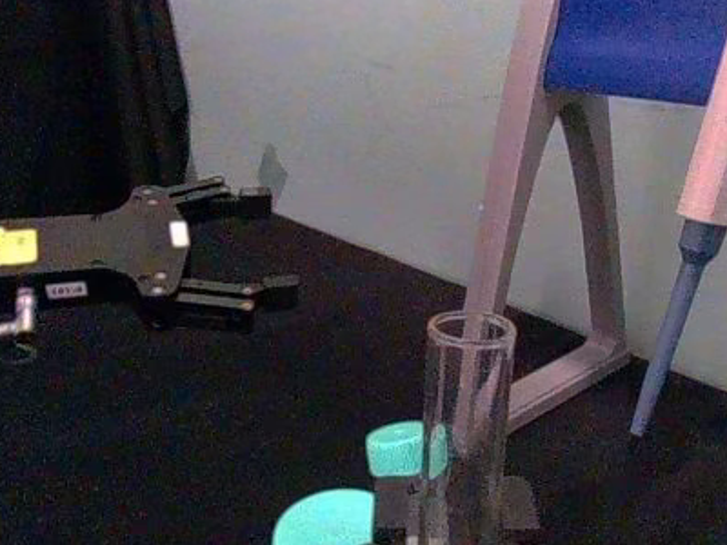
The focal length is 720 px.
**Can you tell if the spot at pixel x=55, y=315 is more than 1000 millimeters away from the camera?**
no

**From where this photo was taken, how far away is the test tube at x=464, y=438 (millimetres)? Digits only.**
133

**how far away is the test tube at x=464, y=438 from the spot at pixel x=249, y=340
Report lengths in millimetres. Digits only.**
438

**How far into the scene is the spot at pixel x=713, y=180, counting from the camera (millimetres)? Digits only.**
261

